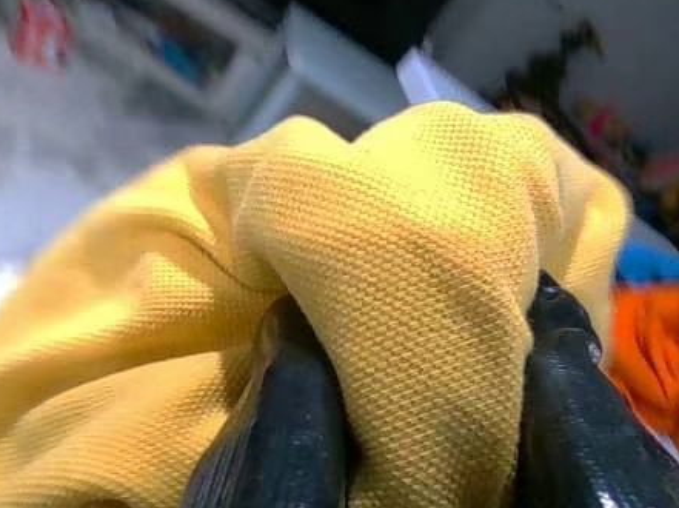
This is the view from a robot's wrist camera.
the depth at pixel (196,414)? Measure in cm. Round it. 9 centimeters
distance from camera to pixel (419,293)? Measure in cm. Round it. 7 centimeters
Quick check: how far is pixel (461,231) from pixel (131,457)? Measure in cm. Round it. 5 centimeters
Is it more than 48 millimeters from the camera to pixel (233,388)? yes
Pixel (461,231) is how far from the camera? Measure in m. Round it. 0.07 meters
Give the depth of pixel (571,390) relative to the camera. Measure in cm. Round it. 6 centimeters
